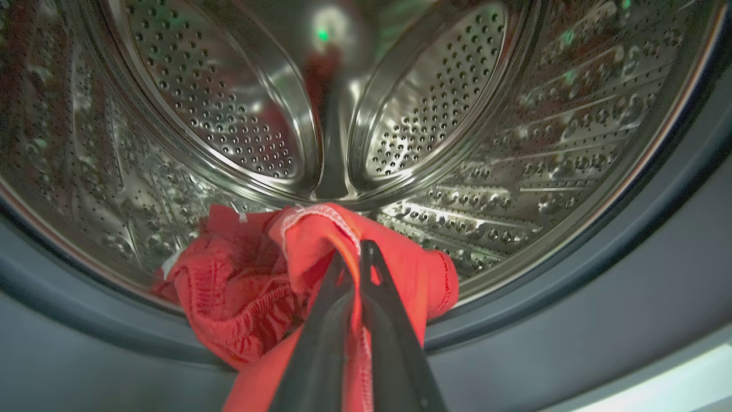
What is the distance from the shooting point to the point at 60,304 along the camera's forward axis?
108mm

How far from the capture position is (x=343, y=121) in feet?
1.186

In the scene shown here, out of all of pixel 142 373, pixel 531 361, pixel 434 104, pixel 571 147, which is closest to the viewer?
pixel 142 373

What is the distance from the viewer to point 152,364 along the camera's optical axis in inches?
5.27

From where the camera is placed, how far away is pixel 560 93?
302 mm

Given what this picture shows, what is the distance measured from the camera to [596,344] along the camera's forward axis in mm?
141

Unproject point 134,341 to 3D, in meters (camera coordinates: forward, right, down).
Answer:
(0.133, -0.113, 0.070)

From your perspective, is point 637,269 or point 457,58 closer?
point 637,269

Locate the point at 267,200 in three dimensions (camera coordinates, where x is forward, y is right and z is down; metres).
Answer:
(0.410, -0.142, 0.002)

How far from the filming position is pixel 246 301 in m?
0.168

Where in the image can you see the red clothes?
[320, 234]

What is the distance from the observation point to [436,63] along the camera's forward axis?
0.348 m

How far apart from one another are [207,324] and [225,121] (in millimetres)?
299

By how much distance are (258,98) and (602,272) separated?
382 mm

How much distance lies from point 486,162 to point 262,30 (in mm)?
314

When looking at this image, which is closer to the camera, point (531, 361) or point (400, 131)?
point (531, 361)

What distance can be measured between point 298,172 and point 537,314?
34.5 cm

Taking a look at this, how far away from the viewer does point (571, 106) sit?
289 millimetres
